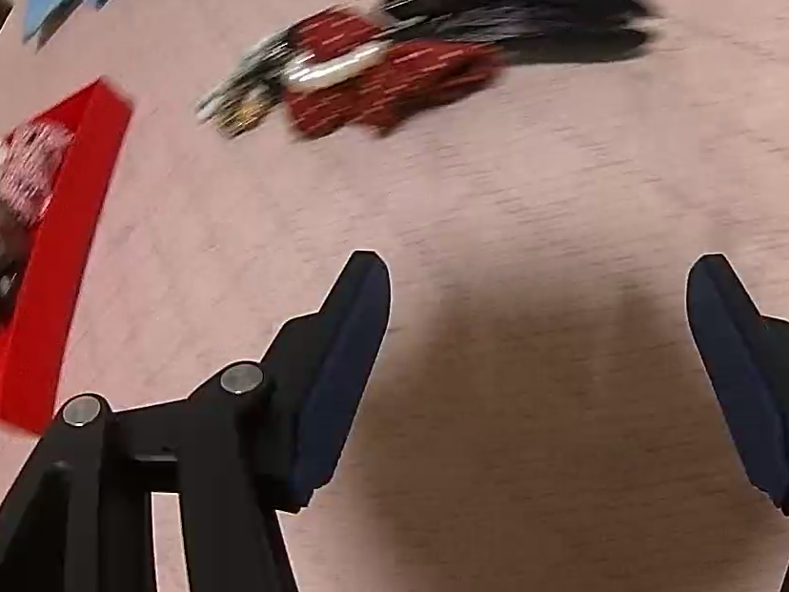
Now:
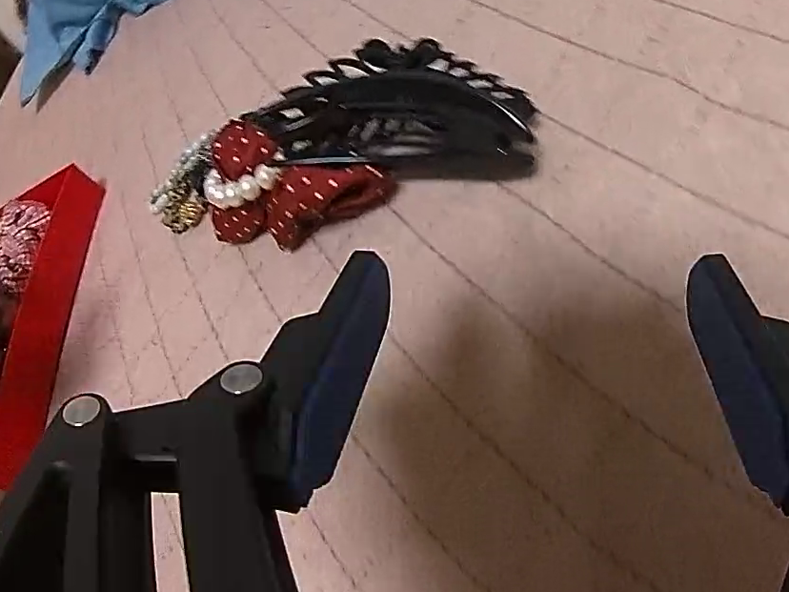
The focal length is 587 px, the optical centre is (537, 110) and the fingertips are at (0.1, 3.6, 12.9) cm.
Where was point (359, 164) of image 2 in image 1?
[474, 42]
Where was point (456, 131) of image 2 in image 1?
[576, 9]
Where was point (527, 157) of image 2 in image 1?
[644, 35]
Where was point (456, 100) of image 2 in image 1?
out of view
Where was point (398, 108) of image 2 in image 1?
out of view
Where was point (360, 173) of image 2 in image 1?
[474, 51]
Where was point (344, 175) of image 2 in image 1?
[457, 52]
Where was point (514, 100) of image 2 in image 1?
out of view
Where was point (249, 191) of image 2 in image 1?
[348, 68]
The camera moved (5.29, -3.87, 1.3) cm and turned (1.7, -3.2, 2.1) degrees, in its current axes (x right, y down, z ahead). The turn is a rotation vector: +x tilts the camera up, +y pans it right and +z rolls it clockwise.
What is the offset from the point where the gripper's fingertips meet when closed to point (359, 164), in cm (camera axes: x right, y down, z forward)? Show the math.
Match in image 1: (474, 42)
Lens distortion: small
Corrected for the turn = (474, 42) rotated by (-1.7, 3.2, -2.1) degrees = (505, 62)
Shift in x = 505 - 359 = 146 px
Pixels from centre = 505 - 537 = -32 px
Depth = (focal length * move right - pixels from centre * move ahead) / shift = (587 * 5.29 - (-32) * 1.3) / 146 = (3105.23 - (-41.6)) / 146 = 3146.83 / 146 = 21.6 cm
Right of the camera ~ -6.8 cm
Down from the camera ~ 2.1 cm
From the fingertips = (right, down, depth) - fingertips = (-6.8, 2.1, 21.6) - (0.1, 3.6, 12.9) = (-6.9, -1.5, 8.7) cm
Would closing now pinch that exact spot? no
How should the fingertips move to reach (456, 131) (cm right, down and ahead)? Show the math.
Match in image 1: (576, 9)
Lens distortion: small
Corrected for the turn = (576, 9) rotated by (-1.7, 3.2, -2.1) degrees = (605, 24)
Shift in x = 605 - 456 = 149 px
Pixels from centre = 605 - 537 = 68 px
Depth = (focal length * move right - pixels from centre * move ahead) / shift = (587 * 5.29 - 68 * 1.3) / 149 = (3105.23 - 88.4) / 149 = 3016.83 / 149 = 20.2 cm
Right of the camera = (x - centre x) * depth / focal length = (456 - 537) * 20.2 / 587 = -2.8 cm
Down from the camera = (y - centre y) * depth / focal length = (131 - 110) * 20.2 / 587 = 0.7 cm
From the fingertips = (right, down, depth) - fingertips = (-2.8, 0.7, 20.2) - (0.1, 3.6, 12.9) = (-2.9, -2.9, 7.3) cm
Would closing now pinch that exact spot? no
